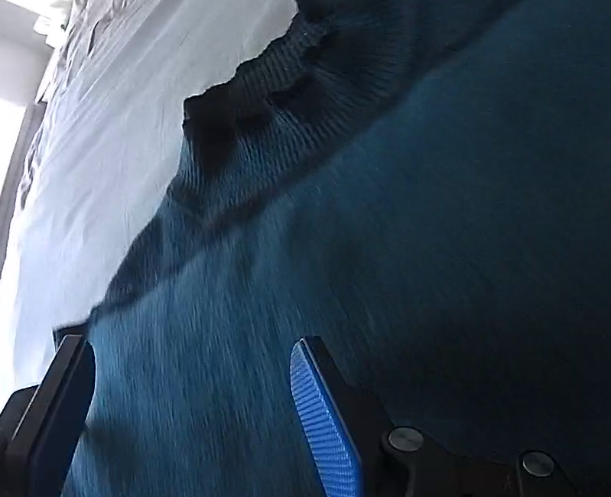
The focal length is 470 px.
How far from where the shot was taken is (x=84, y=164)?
0.55 meters

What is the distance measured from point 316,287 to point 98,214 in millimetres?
366

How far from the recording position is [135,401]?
0.24 meters

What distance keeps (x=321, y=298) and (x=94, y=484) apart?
0.634 feet

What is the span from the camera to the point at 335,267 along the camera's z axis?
16.5cm

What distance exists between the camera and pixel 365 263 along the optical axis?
156 mm

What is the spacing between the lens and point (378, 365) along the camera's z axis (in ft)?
0.46

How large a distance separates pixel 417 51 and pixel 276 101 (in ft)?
0.26

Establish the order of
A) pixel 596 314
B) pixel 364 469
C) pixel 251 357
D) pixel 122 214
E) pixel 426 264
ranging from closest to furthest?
pixel 364 469 < pixel 596 314 < pixel 426 264 < pixel 251 357 < pixel 122 214

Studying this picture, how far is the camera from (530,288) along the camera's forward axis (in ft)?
0.37

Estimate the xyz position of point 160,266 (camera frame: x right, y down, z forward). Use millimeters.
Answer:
(-80, 10, 258)

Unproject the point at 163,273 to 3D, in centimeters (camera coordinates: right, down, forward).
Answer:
(-7.8, 1.4, 25.5)

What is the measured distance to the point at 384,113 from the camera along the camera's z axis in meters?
0.17

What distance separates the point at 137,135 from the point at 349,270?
352mm

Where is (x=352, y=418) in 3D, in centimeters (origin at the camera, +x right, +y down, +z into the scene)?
(1.0, 3.3, 9.0)

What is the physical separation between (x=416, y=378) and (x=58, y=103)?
936mm

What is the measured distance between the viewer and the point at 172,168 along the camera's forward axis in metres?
0.36

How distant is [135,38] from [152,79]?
0.15 m

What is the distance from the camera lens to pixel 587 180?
0.11 m

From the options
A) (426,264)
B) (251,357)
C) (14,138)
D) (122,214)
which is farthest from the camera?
(14,138)

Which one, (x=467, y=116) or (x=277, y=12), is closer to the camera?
(x=467, y=116)

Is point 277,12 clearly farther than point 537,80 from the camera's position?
Yes

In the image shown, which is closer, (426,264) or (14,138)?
(426,264)
